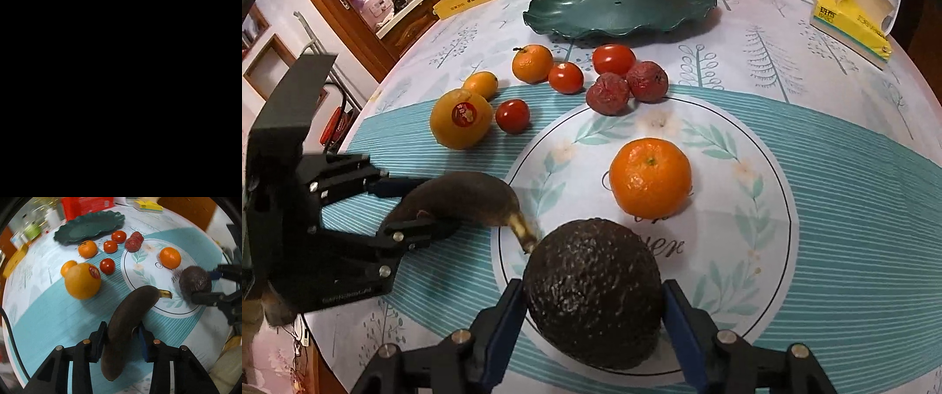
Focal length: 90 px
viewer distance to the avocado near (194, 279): 11 centimetres
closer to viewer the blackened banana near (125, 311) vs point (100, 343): point (100, 343)
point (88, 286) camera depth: 12 centimetres
